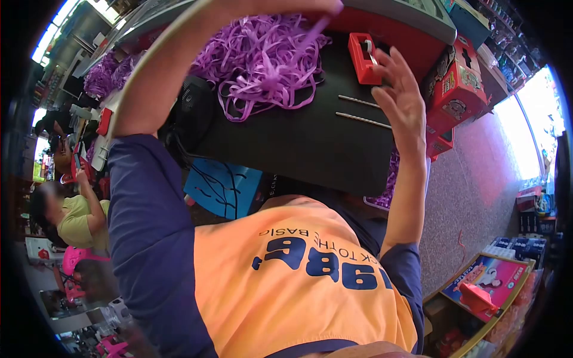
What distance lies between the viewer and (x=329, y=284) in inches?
7.60

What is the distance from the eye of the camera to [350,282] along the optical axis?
8.41 inches

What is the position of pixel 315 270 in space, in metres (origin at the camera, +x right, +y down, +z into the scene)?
(0.033, 0.117, 0.210)

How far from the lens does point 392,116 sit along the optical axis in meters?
0.199

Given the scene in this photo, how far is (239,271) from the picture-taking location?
16.9 cm

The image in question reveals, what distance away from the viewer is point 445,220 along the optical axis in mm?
1020

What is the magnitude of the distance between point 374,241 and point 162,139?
0.740 meters

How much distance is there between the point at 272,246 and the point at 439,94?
58.5 cm

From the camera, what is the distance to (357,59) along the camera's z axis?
1.221 ft

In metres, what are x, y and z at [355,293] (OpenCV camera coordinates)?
(0.084, 0.150, 0.190)

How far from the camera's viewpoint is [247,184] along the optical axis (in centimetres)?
77.2

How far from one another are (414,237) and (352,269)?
0.160m

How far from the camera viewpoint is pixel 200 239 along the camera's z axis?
0.549ft

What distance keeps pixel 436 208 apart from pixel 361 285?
4.226 ft

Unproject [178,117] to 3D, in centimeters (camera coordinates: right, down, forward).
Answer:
(-28.9, -15.7, 39.8)

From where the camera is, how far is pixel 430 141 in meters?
0.571
